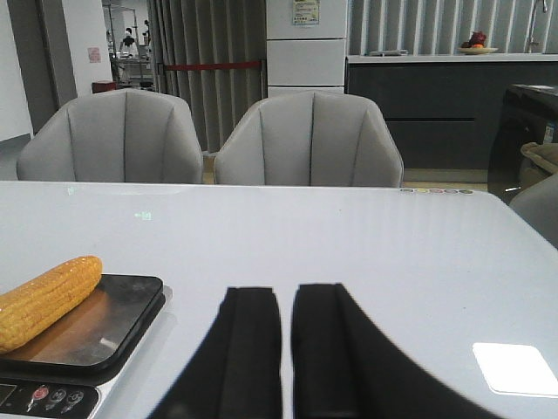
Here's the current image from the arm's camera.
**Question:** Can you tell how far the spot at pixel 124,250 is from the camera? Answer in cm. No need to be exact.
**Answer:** around 63cm

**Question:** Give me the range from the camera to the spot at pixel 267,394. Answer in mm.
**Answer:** around 80mm

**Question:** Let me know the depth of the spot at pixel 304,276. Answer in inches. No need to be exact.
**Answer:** around 21in

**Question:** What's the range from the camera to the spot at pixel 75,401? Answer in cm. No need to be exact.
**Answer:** around 33cm

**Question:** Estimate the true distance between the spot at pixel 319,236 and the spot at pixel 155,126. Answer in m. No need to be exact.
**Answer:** around 0.72m

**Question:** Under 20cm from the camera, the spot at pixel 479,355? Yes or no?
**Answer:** no

